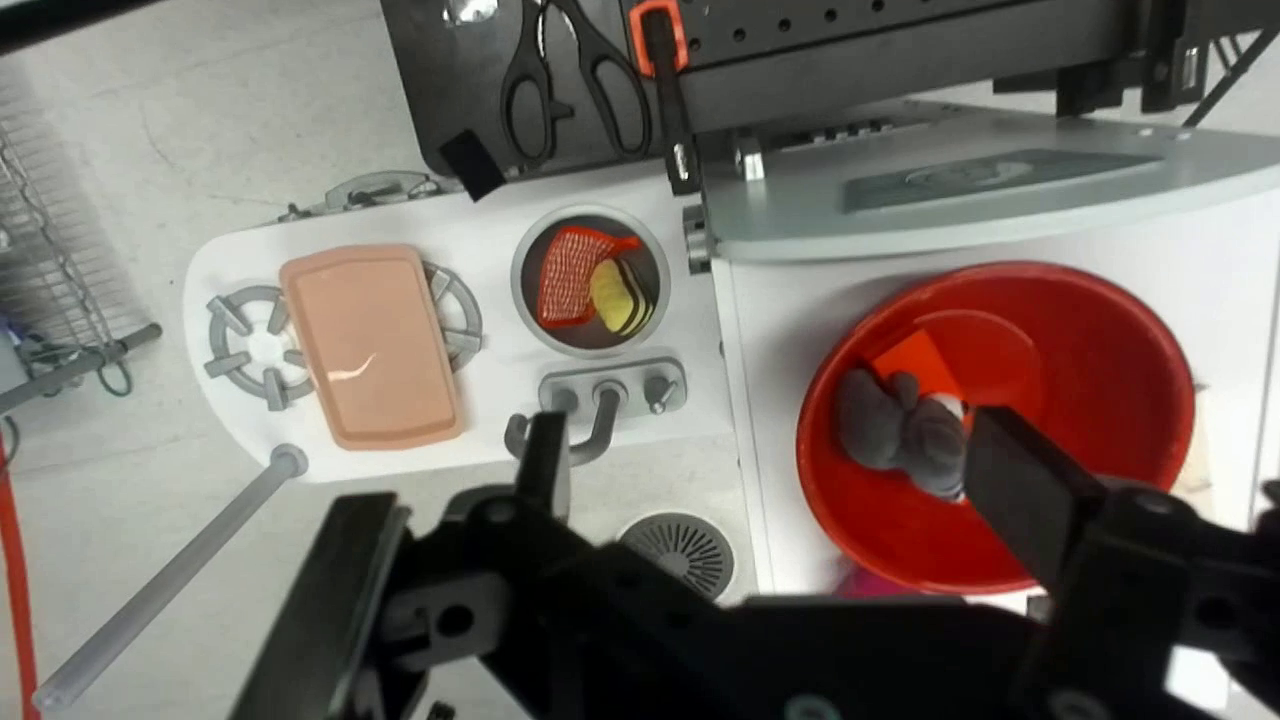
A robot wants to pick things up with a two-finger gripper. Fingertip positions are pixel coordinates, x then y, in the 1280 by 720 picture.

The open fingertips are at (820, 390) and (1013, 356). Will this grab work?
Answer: No

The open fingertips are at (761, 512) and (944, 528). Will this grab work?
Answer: No

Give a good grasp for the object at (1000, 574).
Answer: [[810, 518], [970, 408]]

